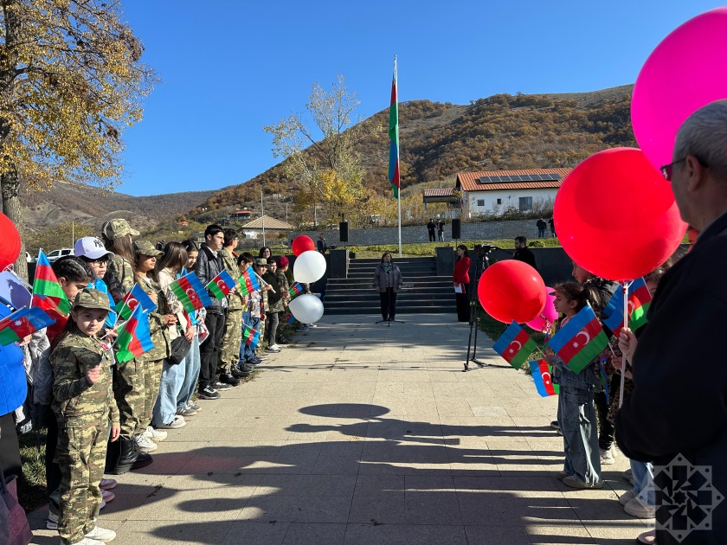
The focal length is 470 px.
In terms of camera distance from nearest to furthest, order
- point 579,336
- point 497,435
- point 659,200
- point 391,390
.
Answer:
1. point 659,200
2. point 579,336
3. point 497,435
4. point 391,390

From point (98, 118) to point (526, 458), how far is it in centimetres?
1260

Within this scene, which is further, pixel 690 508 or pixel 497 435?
pixel 497 435

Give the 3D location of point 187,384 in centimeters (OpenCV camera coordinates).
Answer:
(-188, 120, 504)

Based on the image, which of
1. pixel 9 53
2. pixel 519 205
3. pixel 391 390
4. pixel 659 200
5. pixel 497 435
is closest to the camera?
pixel 659 200

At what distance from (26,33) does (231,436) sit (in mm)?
11454

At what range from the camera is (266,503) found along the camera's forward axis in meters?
3.17

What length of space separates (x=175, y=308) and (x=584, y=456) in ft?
12.0

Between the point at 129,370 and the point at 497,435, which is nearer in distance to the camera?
the point at 129,370

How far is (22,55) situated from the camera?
34.1 ft

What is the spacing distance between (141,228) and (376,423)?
72.1m

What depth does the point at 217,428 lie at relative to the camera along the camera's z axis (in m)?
4.66

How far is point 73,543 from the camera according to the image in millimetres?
2617

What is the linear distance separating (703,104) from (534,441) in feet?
10.2

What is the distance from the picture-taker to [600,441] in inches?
155

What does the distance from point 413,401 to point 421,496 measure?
2.24 metres

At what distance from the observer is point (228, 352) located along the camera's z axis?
20.6 ft

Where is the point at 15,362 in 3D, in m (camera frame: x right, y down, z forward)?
(-1.93, 0.50, 2.62)

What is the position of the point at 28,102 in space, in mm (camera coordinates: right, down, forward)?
(-7723, -3916, 10875)

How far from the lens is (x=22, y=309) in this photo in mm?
2564

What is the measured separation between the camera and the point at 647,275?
3.40 metres

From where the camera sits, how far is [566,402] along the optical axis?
11.0ft

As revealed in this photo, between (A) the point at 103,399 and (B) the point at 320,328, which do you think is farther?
(B) the point at 320,328
